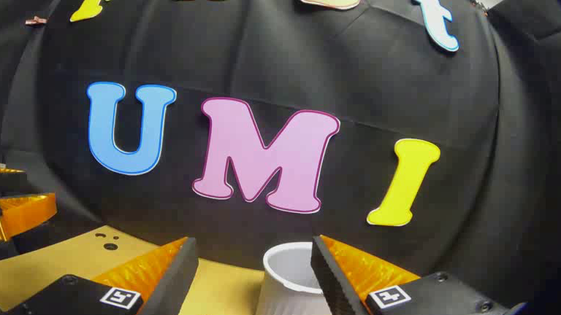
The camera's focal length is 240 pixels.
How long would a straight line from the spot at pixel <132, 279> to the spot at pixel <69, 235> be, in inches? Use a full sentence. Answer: The 3D distance between the spot at pixel <132, 279> and the spot at pixel <69, 235> comes to 33.5 in.
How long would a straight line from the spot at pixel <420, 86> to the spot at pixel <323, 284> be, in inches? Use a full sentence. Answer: The 3D distance between the spot at pixel <420, 86> and the spot at pixel <323, 284> comes to 26.0 in.
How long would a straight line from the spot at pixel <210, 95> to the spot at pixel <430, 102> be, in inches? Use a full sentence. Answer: The 3D distance between the spot at pixel <210, 95> and the spot at pixel <430, 102> comes to 24.9 in.
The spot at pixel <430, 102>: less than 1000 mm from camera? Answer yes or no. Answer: Yes.
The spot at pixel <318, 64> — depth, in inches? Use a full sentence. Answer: The spot at pixel <318, 64> is at a depth of 21.9 in.
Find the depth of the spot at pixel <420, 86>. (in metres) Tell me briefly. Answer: The spot at pixel <420, 86> sits 0.561 m from the camera.
